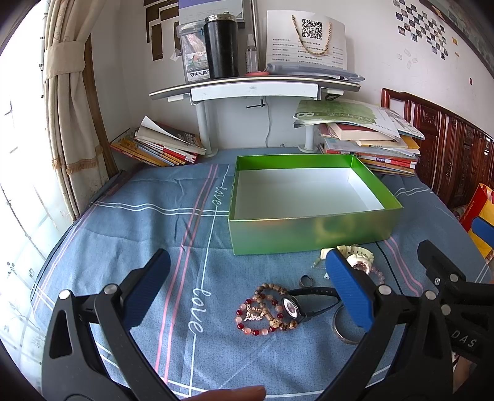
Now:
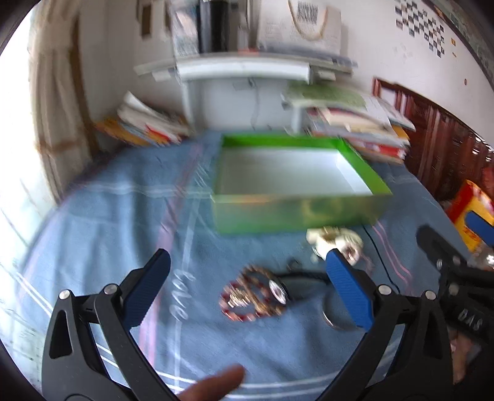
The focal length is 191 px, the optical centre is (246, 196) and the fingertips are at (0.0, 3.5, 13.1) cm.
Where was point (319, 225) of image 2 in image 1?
[332, 244]
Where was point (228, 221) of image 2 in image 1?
[244, 240]
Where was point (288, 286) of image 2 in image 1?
[301, 303]
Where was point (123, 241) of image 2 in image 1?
[141, 258]
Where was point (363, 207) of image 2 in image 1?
[375, 222]
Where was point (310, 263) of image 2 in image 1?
[323, 281]
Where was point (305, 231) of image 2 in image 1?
[319, 250]
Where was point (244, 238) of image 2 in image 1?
[259, 258]
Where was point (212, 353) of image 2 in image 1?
[226, 365]
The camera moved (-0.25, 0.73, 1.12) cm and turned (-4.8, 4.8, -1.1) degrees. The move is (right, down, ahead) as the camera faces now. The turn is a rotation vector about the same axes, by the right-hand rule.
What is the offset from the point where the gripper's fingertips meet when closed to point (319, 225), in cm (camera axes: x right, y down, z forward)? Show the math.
Same point in image 1: (332, 244)
Lens distortion: small
With the camera's turn undone = (332, 244) rotated by (4.8, -4.8, 1.1) degrees = (311, 227)
Parallax in x = 311 − 319 = -8 px, too small to triangulate
Depth by eye ≈ 26.9 cm
Right of the camera ≈ 10.8 cm
Down from the camera ≈ 4.4 cm
From the fingertips = (right, down, depth) − fingertips = (10.8, 4.4, 26.9) − (0.0, 3.5, 13.1) = (10.8, 0.9, 13.8) cm
Between the fingers? no
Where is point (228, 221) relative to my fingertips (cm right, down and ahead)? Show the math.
Same point in image 1: (244, 240)
Lens distortion: small
With the camera's turn undone = (244, 240) rotated by (4.8, -4.8, 1.1) degrees = (227, 223)
Parallax in y = 223 − 221 = 2 px, too small to triangulate
Depth by eye ≈ 25.3 cm
Right of the camera = (x − centre x) × depth / focal length = (228 − 246) × 25.3 / 191 = -2.4 cm
Down from the camera = (y − centre y) × depth / focal length = (221 − 196) × 25.3 / 191 = 3.3 cm
From the fingertips = (right, down, depth) − fingertips = (-2.4, 3.3, 25.3) − (0.0, 3.5, 13.1) = (-2.4, -0.2, 12.2) cm
Between the fingers? no
